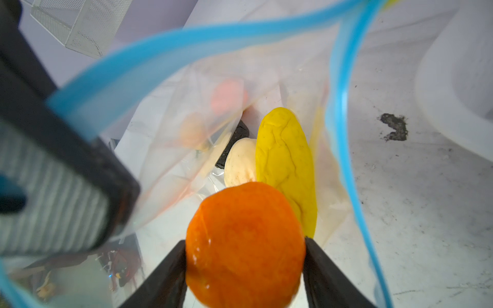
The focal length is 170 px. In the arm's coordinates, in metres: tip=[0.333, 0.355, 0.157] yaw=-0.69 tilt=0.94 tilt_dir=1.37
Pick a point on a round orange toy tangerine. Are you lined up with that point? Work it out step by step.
Round orange toy tangerine: pixel (245, 248)
Spot straight below the gripper: (241, 247)
Offset right in the picture ≈ 0.015 m
Offset up in the picture ≈ 0.004 m
Picture right, in the arm's axes = (cos(yaw), sin(yaw)) = (cos(-0.69), sin(-0.69)) = (0.771, -0.637)
Picture up, in the arm's axes = (-sin(yaw), cos(yaw)) = (0.637, 0.771)
Move = offset right × picture right + offset up × picture up = 0.015 × (0.771, -0.637) + 0.004 × (0.637, 0.771) = (0.014, -0.006) m
New position = tip + move = (0.333, 0.355) + (0.014, -0.006) = (0.347, 0.349) m
Length of the move = √(0.014² + (-0.006)²) = 0.015 m
Lined up (within 0.02 m)? 0.015 < 0.02, so yes
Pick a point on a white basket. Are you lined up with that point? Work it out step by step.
White basket: pixel (83, 22)
Spot straight below the gripper: (241, 247)
Offset right in the picture ≈ -0.279 m
Offset up in the picture ≈ 0.297 m
Picture right, in the arm's axes = (cos(yaw), sin(yaw)) = (cos(-0.69), sin(-0.69)) = (0.771, -0.637)
Picture up, in the arm's axes = (-sin(yaw), cos(yaw)) = (0.637, 0.771)
Move = offset right × picture right + offset up × picture up = -0.279 × (0.771, -0.637) + 0.297 × (0.637, 0.771) = (-0.026, 0.407) m
New position = tip + move = (0.333, 0.355) + (-0.026, 0.407) = (0.307, 0.762) m
Length of the move = √((-0.026)² + 0.407²) = 0.408 m
Lined up (within 0.02 m)? 0.408 ≥ 0.02, so no
